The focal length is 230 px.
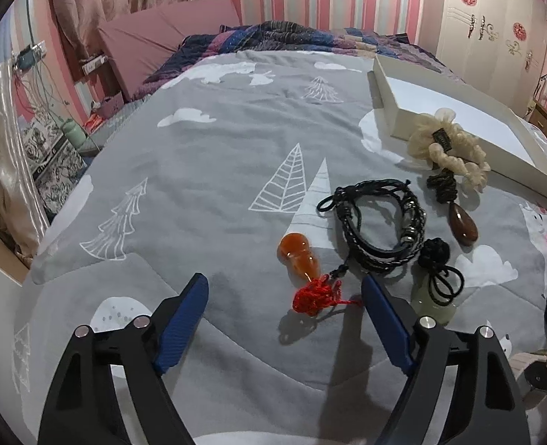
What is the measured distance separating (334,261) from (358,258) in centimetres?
1.4

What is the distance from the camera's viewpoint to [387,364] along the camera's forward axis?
3.72 inches

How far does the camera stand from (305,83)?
27.5 cm

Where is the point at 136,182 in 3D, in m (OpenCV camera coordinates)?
(-0.122, -0.034, 0.177)

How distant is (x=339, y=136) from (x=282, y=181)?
0.265 ft

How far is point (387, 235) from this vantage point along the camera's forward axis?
138 millimetres

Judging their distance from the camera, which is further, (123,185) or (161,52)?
(161,52)

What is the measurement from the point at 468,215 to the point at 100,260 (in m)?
0.284

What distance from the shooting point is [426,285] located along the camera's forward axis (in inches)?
4.24

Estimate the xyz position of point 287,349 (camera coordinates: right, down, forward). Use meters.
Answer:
(0.007, 0.065, 0.106)

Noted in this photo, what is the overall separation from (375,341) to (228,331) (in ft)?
0.259

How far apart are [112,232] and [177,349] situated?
0.407 ft

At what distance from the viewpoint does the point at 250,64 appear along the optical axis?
0.338 metres

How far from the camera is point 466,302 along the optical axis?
0.105m

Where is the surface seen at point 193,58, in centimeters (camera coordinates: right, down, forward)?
(-52.7, -104.0, 113.7)

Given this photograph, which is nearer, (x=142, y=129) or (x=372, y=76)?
(x=142, y=129)

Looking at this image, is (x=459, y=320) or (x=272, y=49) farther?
(x=272, y=49)

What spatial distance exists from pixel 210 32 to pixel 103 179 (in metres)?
2.243

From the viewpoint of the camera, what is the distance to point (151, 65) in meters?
1.084

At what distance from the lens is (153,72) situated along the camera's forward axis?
44.00 inches

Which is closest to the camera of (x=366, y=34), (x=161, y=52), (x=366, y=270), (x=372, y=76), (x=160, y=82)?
(x=366, y=270)

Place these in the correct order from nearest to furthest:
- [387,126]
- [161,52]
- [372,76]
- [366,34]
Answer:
1. [387,126]
2. [372,76]
3. [161,52]
4. [366,34]

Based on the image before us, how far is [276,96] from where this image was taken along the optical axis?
252 mm
